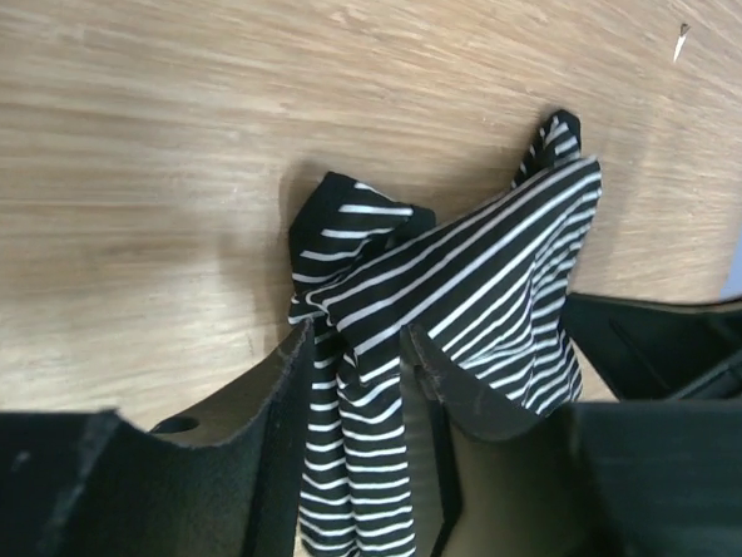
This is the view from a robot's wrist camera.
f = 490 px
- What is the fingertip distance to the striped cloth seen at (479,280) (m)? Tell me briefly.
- Approximately 0.082 m.
